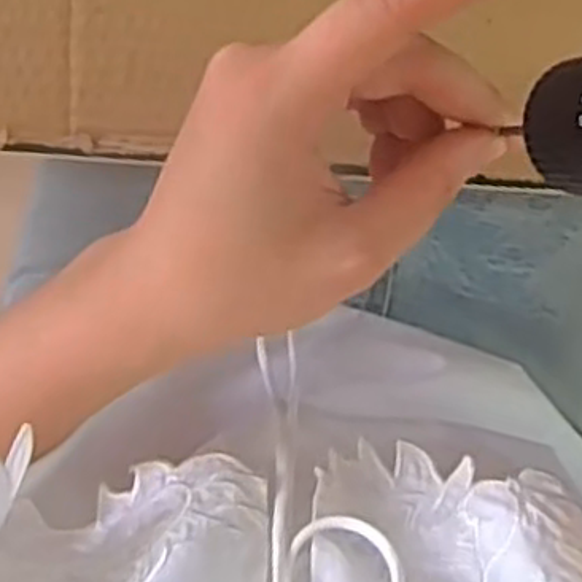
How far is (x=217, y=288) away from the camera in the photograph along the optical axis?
27.3 cm

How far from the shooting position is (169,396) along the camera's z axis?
0.39m

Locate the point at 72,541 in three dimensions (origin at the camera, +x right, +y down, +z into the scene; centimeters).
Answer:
(-6.7, 7.5, 31.8)

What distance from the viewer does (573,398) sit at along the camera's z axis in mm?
541

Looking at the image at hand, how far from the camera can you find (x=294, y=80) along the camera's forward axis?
241mm

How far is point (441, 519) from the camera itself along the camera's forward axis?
0.33 meters

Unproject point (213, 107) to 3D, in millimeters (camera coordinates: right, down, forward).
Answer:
(-20, -47, 257)

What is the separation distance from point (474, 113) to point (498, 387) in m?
0.17

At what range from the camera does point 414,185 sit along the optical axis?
273 mm

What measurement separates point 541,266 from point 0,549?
31.8 centimetres

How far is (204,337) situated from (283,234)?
1.58 inches

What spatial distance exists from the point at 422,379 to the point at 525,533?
11.6 centimetres

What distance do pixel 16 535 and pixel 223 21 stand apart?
0.17m

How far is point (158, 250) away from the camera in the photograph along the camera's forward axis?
0.910 feet

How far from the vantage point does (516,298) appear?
532 mm

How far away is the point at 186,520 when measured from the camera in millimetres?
294

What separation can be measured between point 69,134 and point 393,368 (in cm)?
15.9

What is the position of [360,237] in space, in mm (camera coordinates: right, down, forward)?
(18, -14, 268)
